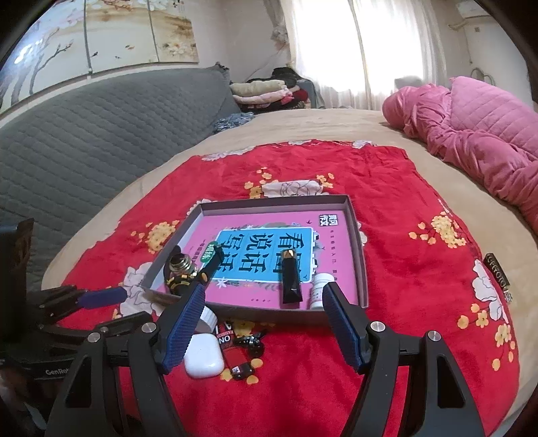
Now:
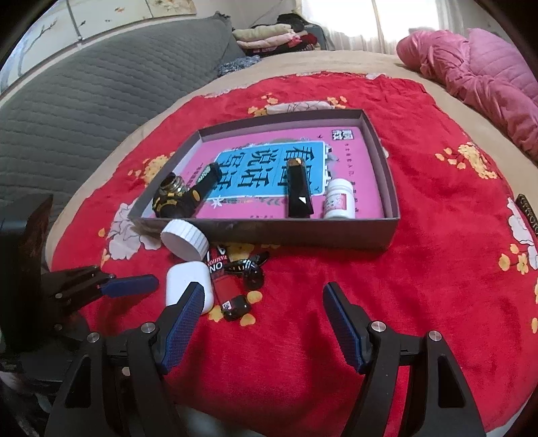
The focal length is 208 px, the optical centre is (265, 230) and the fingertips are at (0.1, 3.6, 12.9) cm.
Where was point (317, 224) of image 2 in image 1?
[305, 313]
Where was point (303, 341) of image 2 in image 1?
[294, 394]
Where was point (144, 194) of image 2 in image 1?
[154, 265]
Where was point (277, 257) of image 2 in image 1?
[274, 333]
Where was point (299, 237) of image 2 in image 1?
[291, 319]
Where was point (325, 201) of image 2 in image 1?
[312, 290]
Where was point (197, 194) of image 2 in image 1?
[205, 276]
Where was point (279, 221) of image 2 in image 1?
[274, 310]
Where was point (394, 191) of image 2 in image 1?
[366, 282]
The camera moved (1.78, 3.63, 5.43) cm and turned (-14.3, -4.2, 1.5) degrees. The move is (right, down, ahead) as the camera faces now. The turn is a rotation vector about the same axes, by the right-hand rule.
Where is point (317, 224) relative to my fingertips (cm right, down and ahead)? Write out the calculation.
Match in image 1: (305, 313)
Lens distortion: too large to triangulate
Depth by eye ≈ 15.4 cm
Right of the camera ≈ 4.0 cm
Down from the camera ≈ -0.4 cm
Offset = (right, down, depth) - fingertips = (4.0, -0.4, 15.4) - (0.1, 3.6, 12.9) = (3.9, -4.0, 2.5) cm
Between the fingers? no
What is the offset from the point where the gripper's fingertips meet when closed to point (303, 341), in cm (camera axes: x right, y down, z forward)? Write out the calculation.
Match in image 1: (294, 394)
Lens distortion: too large to triangulate
Depth by eye ≈ 13.1 cm
Right of the camera ≈ 2.7 cm
Down from the camera ≈ 7.9 cm
Offset = (right, down, depth) - fingertips = (2.7, 7.9, 13.1) - (0.1, 3.6, 12.9) = (2.6, 4.3, 0.2) cm
Between the fingers? no
